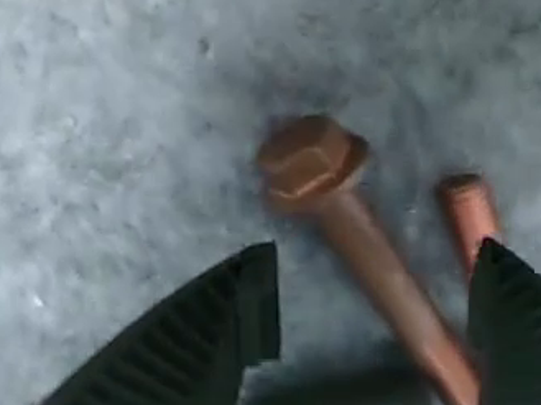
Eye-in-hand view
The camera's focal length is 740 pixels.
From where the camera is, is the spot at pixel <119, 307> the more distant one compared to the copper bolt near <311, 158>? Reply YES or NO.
YES
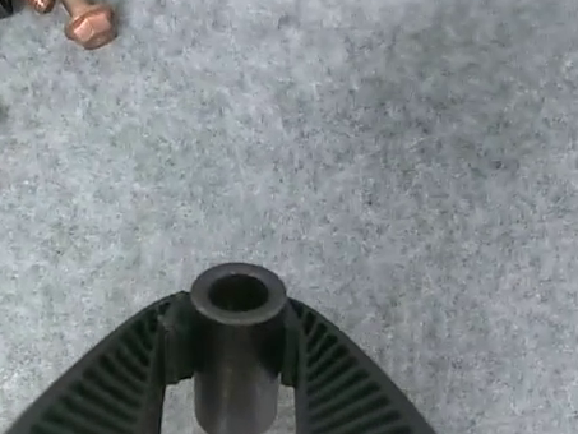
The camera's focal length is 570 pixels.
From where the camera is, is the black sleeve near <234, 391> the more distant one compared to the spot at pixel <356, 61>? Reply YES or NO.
NO
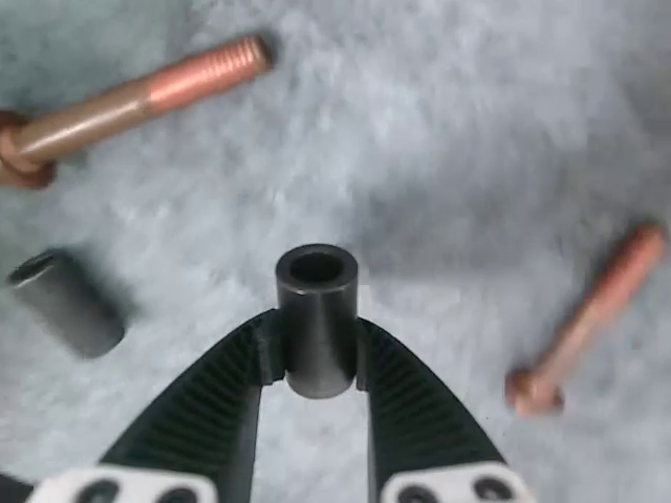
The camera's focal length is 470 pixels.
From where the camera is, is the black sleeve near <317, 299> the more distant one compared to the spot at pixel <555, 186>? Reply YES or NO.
NO
